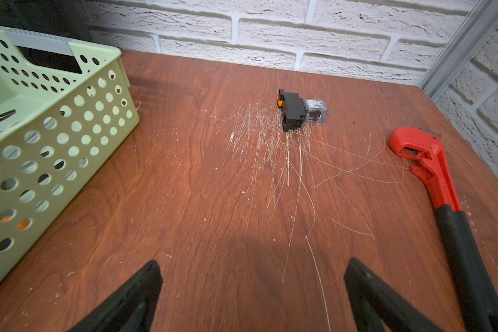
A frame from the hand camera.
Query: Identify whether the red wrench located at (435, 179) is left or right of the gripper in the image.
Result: Right
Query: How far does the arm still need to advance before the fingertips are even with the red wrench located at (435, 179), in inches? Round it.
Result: 5 inches
